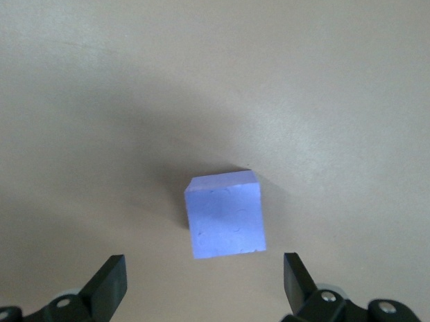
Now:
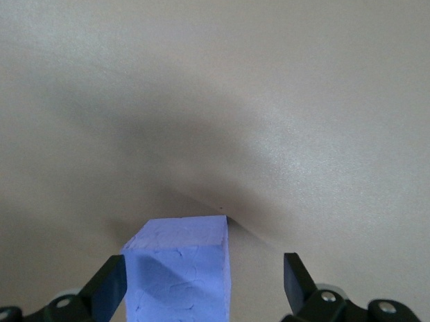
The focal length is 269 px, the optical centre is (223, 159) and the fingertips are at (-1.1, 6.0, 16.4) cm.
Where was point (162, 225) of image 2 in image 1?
[206, 179]
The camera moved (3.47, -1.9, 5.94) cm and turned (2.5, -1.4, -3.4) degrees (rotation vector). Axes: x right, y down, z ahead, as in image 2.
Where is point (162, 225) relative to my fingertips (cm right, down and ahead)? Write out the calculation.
Same point in image 1: (206, 179)
Lens distortion: small
Without the rotation = (206, 179) rotated by (-2.5, 1.4, 3.4) degrees = (211, 190)
Parallax in x = 211 − 162 = 49 px
Pixels from centre = 211 − 223 = -12 px
Depth = (focal length × move right − pixels from centre × move ahead) ÷ parallax = (269 × 3.47 − (-12) × 5.94) ÷ 49 = (933.43 − (-71.28)) ÷ 49 = 1004.71 ÷ 49 = 20.5 cm
Right of the camera = (x − centre x) × depth ÷ focal length = (162 − 223) × 20.5 ÷ 269 = -4.6 cm
Down from the camera = (y − centre y) × depth ÷ focal length = (225 − 159) × 20.5 ÷ 269 = 5.0 cm
From the fingertips = (right, down, depth) − fingertips = (-4.6, 5.0, 20.5) − (-1.1, 6.0, 16.4) = (-3.5, -1.0, 4.1) cm
If I closed now, would that point be between the fingertips? no
